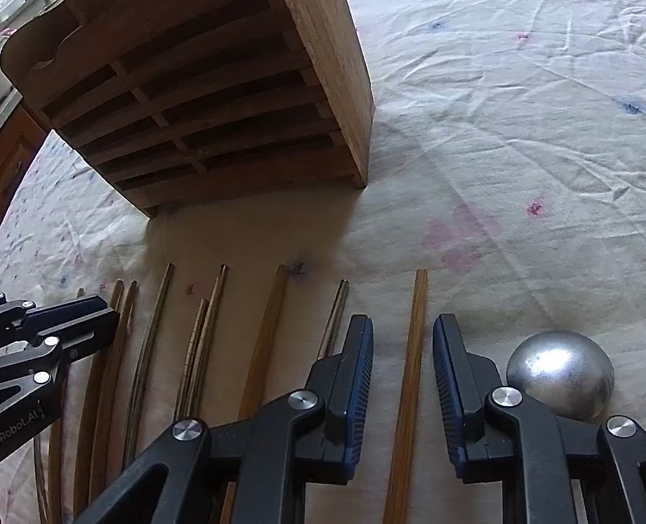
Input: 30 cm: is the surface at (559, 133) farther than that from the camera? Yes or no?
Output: No
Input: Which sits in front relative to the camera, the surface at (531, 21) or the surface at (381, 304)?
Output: The surface at (381, 304)
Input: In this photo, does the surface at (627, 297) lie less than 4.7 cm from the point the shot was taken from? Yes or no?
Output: No
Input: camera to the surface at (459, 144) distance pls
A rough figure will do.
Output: About 16 cm
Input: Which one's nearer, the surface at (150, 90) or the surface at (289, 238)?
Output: The surface at (150, 90)
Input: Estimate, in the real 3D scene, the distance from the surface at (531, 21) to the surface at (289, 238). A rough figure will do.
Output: About 20 cm
